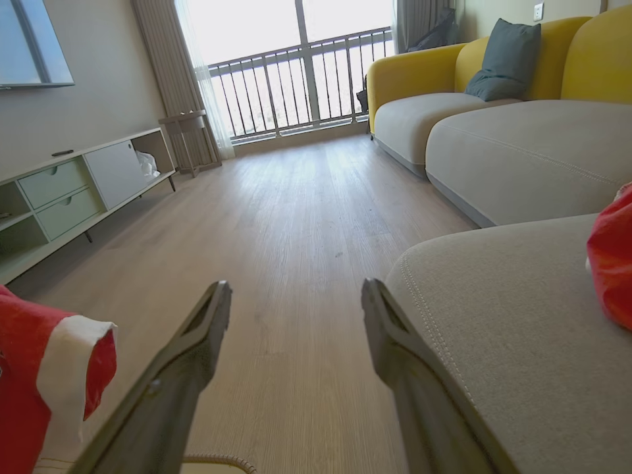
i need the depth for point (314, 397)
No need to be exact. about 0.7 meters
For point (114, 216) and the low pale cabinet seen at (37, 197), whose distance to the camera is larger? point (114, 216)
I'm checking: point (240, 112) further than 6 meters from the camera? no
Distance of the low pale cabinet seen at (37, 197) relative to point (4, 130)? No need to be exact. about 0.5 meters
hey which is further back, point (430, 85) or point (186, 41) point (186, 41)
Point (4, 130) further away than point (128, 207)? no
